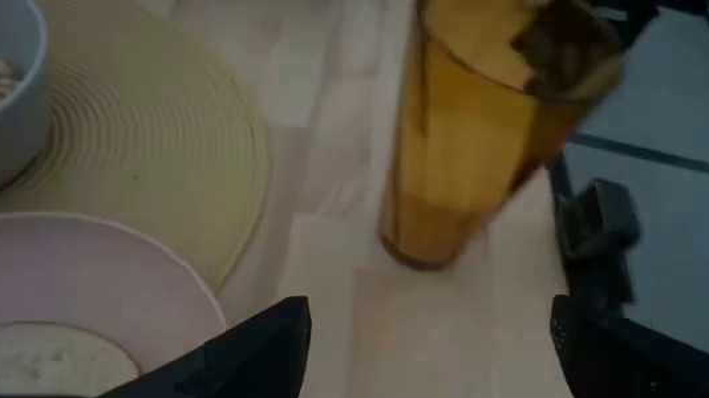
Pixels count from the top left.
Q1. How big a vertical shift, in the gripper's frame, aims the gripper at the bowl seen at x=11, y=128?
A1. Up: 36 mm

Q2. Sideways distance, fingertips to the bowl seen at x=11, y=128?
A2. Left: 208 mm

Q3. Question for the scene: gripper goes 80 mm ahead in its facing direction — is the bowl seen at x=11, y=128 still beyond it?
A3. Yes

